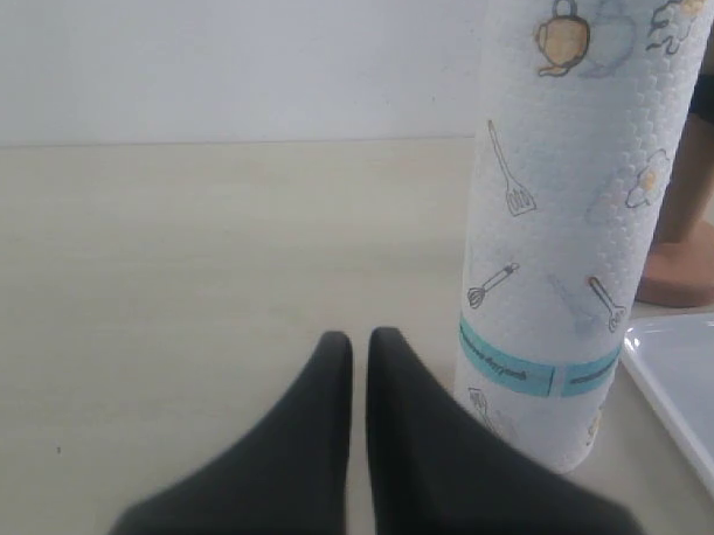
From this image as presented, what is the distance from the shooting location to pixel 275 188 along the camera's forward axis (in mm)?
570

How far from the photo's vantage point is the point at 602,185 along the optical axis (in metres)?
0.210

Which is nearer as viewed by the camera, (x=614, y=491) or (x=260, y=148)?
(x=614, y=491)

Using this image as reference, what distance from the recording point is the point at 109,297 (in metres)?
0.427

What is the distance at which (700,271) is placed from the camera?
0.420 m

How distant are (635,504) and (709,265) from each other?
215mm

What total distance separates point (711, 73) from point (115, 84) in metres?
0.544

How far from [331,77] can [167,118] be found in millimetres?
187

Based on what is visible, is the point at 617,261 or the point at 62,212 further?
the point at 62,212

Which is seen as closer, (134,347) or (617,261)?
(617,261)

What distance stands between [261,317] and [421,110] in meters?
0.351

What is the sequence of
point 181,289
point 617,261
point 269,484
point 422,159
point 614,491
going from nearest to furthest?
1. point 269,484
2. point 617,261
3. point 614,491
4. point 181,289
5. point 422,159

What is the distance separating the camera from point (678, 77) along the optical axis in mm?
192

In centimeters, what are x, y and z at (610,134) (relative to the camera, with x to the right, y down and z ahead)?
(8.8, -4.6, 19.9)

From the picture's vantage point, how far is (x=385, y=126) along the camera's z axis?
657 millimetres

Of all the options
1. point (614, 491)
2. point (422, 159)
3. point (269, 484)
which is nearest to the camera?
point (269, 484)

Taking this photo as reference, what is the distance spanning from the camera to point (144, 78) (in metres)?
0.606

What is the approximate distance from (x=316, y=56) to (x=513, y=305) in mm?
441

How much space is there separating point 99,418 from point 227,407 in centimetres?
7.1

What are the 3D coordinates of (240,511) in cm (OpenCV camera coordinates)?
(-1.1, 2.3, 5.6)

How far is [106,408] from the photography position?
344mm

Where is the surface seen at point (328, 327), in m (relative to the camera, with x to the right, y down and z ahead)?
(-0.019, 0.042, 0.401)

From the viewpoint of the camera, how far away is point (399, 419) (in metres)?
0.081
